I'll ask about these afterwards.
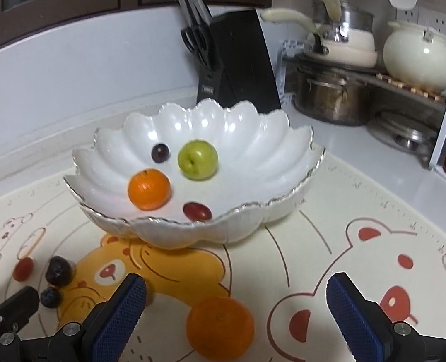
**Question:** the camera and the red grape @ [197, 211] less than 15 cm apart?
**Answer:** no

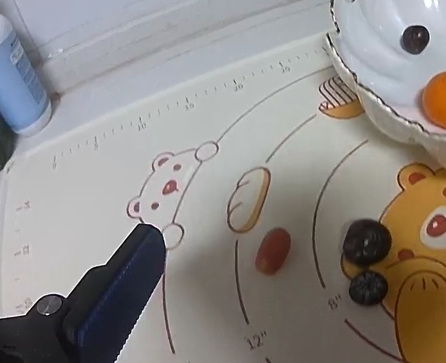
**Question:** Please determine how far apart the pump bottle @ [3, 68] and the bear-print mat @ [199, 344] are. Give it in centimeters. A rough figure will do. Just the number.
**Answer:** 31

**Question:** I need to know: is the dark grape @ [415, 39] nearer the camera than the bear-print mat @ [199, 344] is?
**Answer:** no

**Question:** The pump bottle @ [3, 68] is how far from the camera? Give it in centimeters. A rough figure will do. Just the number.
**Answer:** 32

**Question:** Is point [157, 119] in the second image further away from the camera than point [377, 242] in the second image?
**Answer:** yes

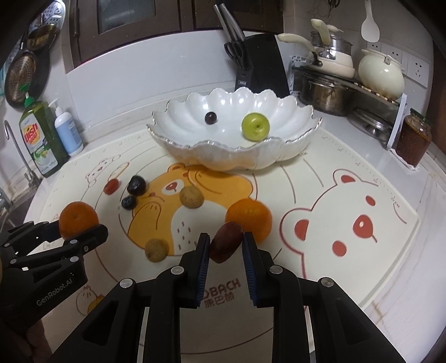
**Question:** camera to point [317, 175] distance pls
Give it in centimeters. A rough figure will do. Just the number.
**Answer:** 23

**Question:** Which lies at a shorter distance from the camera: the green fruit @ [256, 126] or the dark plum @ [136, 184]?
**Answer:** dark plum

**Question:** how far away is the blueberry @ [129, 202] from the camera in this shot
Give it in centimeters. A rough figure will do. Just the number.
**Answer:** 20

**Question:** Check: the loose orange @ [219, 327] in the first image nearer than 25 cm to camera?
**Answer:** yes

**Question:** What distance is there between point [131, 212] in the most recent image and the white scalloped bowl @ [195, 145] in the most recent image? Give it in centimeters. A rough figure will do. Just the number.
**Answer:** 12

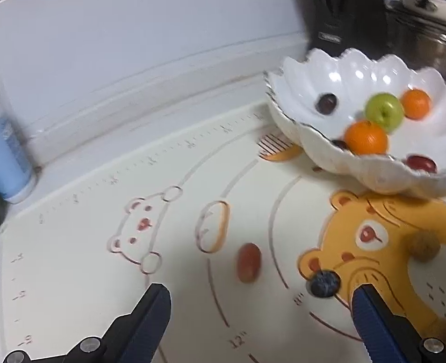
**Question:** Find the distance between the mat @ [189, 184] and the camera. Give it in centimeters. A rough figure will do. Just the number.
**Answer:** 29

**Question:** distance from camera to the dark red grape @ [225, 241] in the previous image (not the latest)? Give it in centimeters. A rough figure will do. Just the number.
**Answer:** 11

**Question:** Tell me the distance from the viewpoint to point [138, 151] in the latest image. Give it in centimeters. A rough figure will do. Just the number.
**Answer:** 34

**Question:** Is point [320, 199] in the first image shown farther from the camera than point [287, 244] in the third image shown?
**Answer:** yes

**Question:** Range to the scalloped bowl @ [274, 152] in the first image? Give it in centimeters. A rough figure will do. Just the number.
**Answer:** 34

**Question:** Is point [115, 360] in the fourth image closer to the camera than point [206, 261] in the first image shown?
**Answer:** yes

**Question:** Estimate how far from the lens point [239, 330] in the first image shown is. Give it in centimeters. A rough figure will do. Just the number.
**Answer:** 14

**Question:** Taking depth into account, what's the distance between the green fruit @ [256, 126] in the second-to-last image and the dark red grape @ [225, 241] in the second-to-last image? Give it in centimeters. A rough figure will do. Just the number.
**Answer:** 21

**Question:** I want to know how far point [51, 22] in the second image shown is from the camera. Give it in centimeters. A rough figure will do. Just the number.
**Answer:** 37

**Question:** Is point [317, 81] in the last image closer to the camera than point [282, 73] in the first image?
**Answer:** yes

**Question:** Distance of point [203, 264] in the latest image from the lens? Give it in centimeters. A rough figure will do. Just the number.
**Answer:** 21

